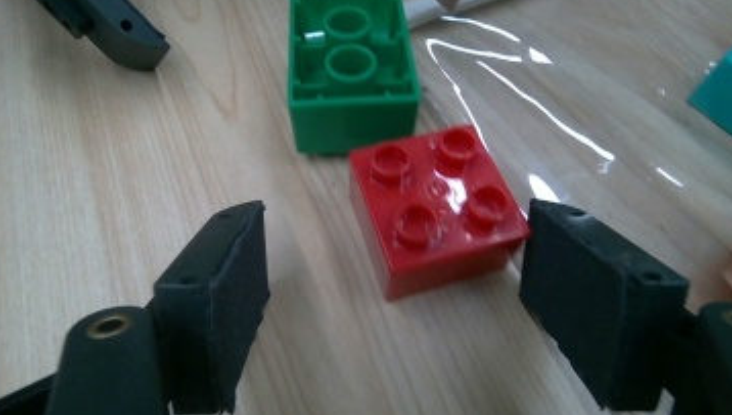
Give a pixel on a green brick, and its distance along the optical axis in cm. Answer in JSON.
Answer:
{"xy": [352, 64], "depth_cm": 11.5}

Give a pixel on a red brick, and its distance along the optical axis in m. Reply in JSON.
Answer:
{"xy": [436, 205], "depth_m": 0.095}

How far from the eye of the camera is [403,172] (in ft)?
0.310

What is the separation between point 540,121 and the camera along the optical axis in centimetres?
13.2

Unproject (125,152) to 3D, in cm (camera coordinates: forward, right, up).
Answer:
(12.5, -6.9, 1.6)

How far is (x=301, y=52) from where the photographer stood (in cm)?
11.4

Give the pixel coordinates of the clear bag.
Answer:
(579, 76)

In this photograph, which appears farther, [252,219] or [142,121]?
[142,121]

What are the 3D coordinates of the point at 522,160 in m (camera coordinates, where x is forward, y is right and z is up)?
(0.125, 0.044, 0.013)

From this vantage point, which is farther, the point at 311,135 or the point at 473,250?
the point at 311,135

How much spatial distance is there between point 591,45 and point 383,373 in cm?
12.6

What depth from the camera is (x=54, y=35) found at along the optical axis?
0.150 metres

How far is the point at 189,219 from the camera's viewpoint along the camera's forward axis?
115 mm

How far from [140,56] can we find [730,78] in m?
0.169

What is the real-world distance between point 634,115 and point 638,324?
0.307ft

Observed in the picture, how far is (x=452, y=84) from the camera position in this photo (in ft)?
0.456

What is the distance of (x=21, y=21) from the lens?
154mm

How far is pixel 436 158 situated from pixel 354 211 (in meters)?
0.027

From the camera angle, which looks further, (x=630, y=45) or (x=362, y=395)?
(x=630, y=45)

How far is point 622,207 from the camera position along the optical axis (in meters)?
0.118
